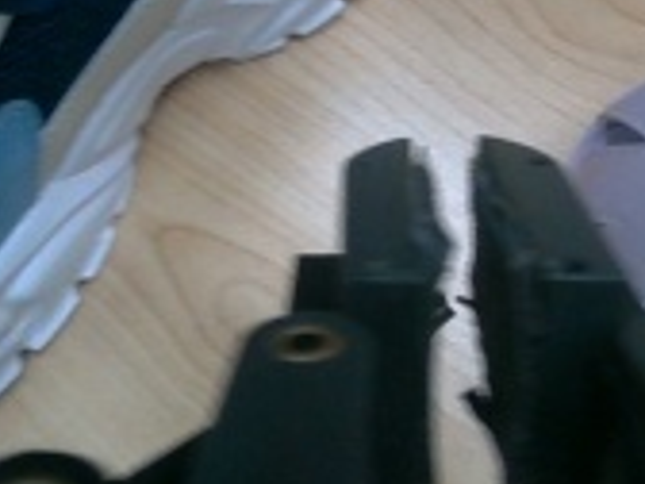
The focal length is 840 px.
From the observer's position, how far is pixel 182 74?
0.201m

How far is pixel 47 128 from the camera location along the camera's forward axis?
0.154 metres

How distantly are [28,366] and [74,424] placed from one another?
0.016 metres

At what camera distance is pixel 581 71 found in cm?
19.0

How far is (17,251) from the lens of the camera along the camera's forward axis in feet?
0.545

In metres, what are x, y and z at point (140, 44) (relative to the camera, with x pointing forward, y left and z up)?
(0.162, 0.035, 0.039)

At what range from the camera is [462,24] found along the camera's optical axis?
7.75 inches

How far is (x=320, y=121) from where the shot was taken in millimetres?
194

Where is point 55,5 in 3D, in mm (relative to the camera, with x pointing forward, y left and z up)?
(135, 43, 38)

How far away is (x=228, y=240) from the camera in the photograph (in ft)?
0.617

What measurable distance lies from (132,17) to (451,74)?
3.05 inches

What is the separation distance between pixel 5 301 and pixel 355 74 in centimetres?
9.0

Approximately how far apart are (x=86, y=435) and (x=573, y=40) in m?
0.140

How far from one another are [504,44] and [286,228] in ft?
0.223

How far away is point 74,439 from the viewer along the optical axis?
18.0cm

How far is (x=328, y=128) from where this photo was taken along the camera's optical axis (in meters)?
0.193

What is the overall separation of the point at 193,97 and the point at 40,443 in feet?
0.271

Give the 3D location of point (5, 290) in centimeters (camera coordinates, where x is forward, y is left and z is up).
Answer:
(16.8, 6.1, -0.9)
